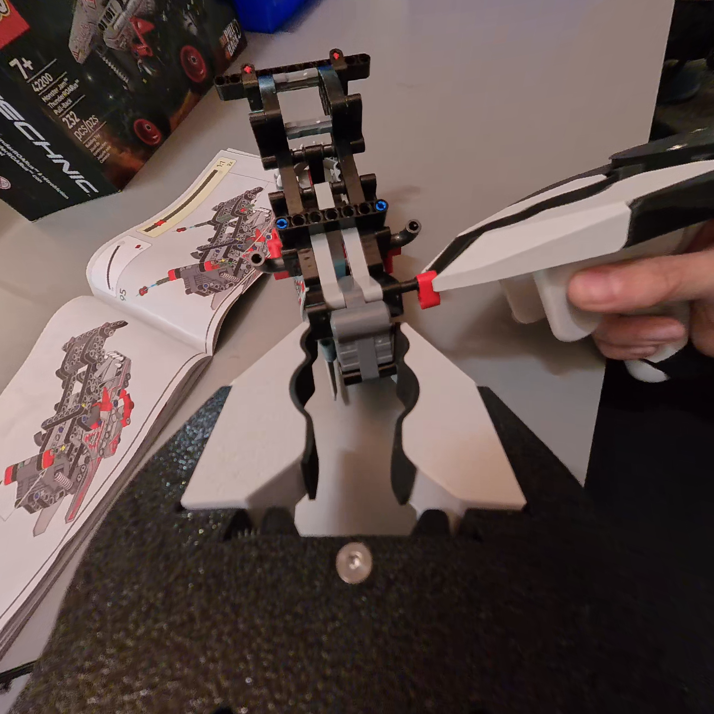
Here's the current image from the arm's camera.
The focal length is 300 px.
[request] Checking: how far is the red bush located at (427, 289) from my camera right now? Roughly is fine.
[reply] Around 0.13 meters.
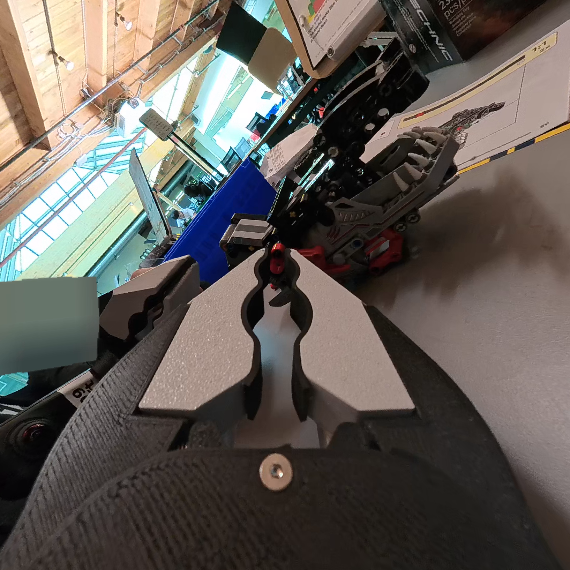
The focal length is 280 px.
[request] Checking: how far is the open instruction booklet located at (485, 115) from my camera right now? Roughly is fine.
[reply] Around 0.21 meters.
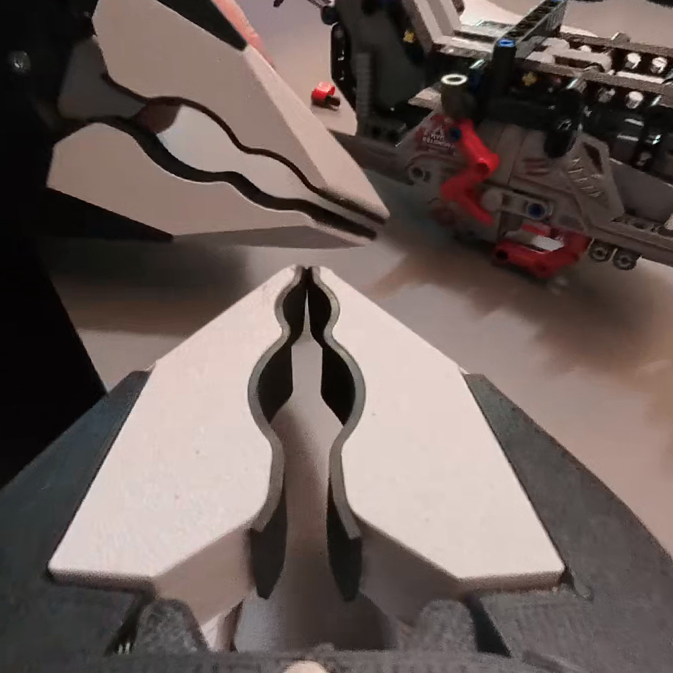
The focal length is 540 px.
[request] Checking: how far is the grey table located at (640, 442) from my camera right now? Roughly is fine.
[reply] Around 0.18 meters.
